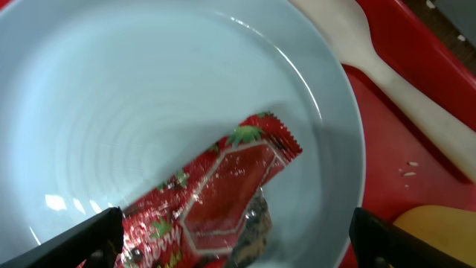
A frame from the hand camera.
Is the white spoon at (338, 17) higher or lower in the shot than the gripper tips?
Higher.
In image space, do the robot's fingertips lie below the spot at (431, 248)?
No.
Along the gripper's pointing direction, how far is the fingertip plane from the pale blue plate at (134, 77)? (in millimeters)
About 53 mm.
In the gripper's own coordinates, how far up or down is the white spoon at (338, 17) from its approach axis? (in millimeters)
Up: 72 mm.
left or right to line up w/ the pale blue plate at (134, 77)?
Left.
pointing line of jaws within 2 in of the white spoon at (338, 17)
No.
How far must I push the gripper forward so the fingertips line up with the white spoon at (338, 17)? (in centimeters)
About 7.0 cm.
